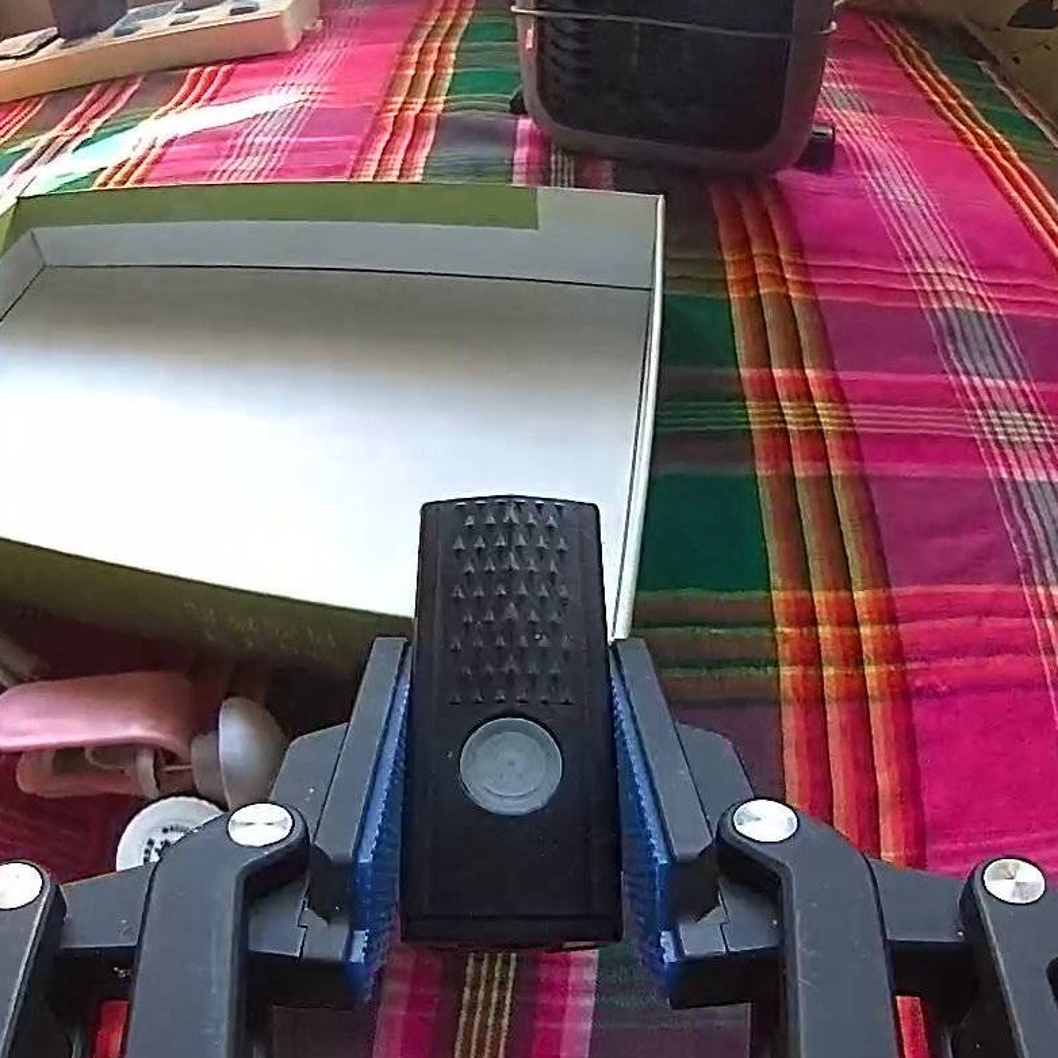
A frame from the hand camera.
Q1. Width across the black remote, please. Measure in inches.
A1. 1.0 in

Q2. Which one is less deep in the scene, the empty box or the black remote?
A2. the black remote

